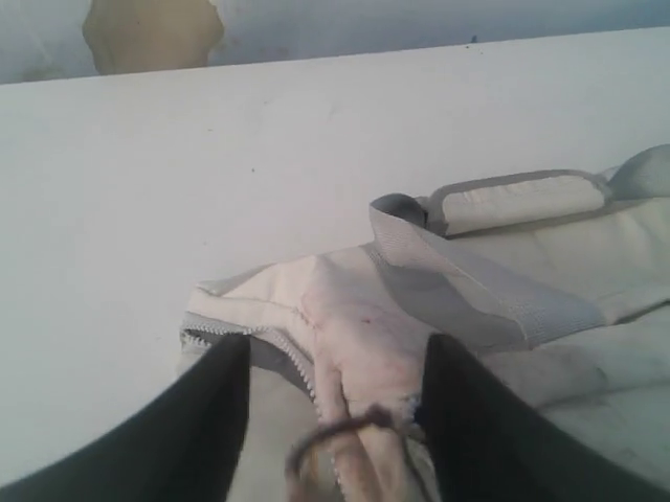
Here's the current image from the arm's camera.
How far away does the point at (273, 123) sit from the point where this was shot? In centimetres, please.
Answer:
Estimated at 42 cm.
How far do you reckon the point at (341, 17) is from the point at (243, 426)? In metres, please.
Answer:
Around 0.42 m.
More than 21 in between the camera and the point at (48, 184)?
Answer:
Nope.
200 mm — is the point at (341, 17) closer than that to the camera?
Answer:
Nope.
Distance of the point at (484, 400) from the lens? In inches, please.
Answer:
I'd estimate 3 in.
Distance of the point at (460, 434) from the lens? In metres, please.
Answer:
Roughly 0.09 m from the viewpoint.
